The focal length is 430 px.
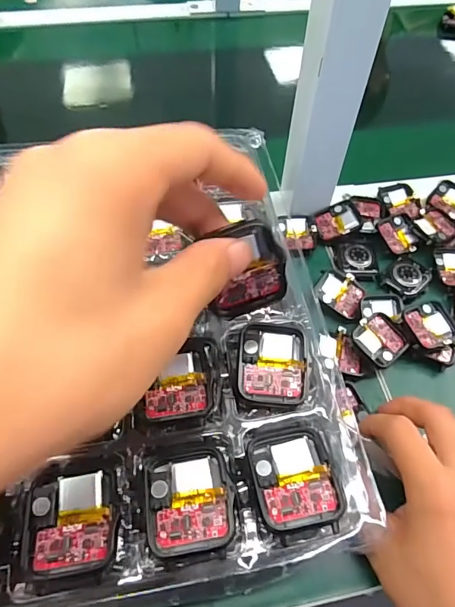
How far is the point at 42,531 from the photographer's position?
0.181 meters

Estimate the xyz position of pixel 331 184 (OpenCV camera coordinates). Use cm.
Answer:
(9.5, -10.9, 38.7)

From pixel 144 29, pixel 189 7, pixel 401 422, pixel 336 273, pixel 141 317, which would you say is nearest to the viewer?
pixel 141 317

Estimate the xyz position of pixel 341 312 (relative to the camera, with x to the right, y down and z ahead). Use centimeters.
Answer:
(9.5, 0.8, 35.6)

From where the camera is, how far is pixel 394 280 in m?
0.373

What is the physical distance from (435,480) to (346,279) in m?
0.178

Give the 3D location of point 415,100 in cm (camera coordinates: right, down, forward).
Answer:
(61.0, -66.1, 137.3)

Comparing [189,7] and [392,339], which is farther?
[189,7]

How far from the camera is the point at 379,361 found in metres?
0.322

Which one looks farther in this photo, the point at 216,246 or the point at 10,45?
the point at 10,45

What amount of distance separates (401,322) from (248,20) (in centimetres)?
58.0

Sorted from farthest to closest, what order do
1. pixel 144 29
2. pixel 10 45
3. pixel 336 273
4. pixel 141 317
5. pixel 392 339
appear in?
pixel 10 45
pixel 144 29
pixel 336 273
pixel 392 339
pixel 141 317

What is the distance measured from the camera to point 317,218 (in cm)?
41.1

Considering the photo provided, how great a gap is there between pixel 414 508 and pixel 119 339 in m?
0.205

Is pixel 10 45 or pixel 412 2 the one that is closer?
pixel 412 2

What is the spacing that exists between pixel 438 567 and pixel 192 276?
20.4cm

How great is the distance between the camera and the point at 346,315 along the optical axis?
35.3cm

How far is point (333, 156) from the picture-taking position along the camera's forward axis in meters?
0.365

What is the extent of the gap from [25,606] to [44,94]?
1.220m

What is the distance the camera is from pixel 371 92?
3.880 ft

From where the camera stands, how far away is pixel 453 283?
37.5 cm

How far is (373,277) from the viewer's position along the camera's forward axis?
14.78 inches

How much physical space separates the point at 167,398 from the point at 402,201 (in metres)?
0.328
